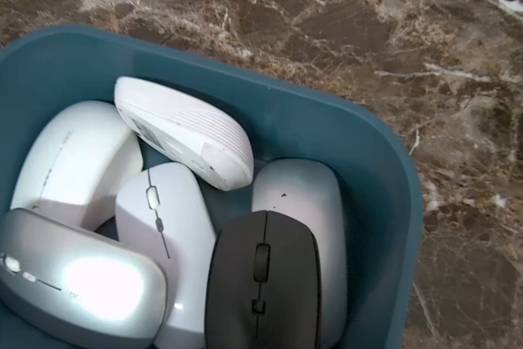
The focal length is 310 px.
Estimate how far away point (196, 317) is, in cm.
17.6
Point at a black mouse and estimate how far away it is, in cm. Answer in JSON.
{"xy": [262, 324], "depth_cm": 14.4}
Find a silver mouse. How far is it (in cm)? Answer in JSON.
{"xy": [88, 289], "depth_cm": 16.0}
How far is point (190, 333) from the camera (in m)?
0.18
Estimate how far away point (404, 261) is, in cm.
13.6
